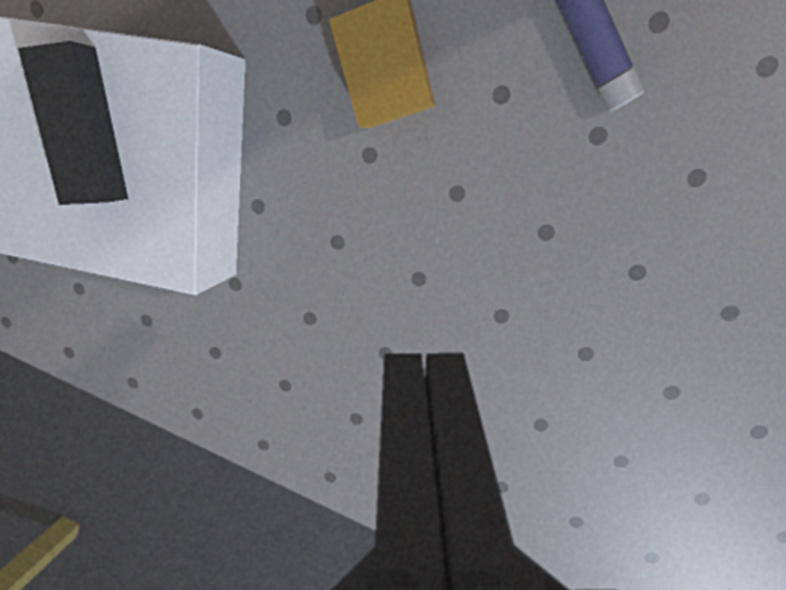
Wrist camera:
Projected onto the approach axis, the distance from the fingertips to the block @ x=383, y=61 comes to 0.19 metres.
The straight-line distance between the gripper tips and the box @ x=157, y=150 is 0.21 metres.
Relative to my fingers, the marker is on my right.
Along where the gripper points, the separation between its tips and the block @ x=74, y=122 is 0.17 metres.
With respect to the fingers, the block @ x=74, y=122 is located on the left.
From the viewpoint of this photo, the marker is 0.23 metres away.
